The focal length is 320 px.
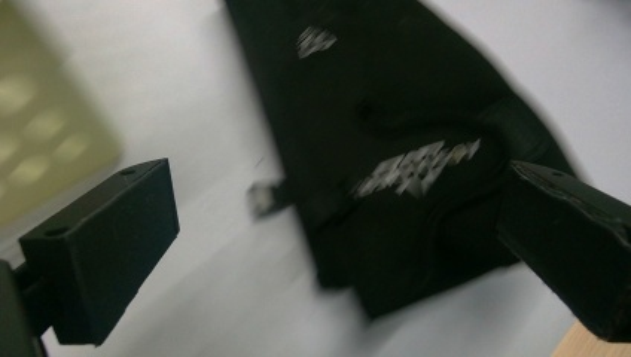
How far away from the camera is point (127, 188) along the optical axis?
0.07m

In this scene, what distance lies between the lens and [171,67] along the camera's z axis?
0.553 ft

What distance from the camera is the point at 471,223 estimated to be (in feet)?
0.42

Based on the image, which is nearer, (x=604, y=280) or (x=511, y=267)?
(x=604, y=280)

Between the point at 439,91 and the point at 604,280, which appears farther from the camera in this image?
the point at 439,91

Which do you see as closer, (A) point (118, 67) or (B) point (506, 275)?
(B) point (506, 275)

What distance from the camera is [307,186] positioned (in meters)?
0.14

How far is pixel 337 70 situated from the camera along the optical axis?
17.5 cm

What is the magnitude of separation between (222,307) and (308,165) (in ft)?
0.22

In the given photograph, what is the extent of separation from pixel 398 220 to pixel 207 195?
3.20 inches

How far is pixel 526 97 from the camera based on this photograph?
18.9 centimetres

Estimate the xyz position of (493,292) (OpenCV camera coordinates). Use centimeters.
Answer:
(7.4, 4.8, 13.5)

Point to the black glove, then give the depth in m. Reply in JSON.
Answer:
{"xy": [402, 156], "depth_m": 0.147}

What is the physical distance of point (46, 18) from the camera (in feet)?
0.57

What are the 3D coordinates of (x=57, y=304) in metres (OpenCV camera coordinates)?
(-0.043, 0.021, 0.054)

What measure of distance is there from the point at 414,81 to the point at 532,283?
0.11 metres

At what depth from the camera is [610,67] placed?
0.21 m

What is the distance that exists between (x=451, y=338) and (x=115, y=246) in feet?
0.40
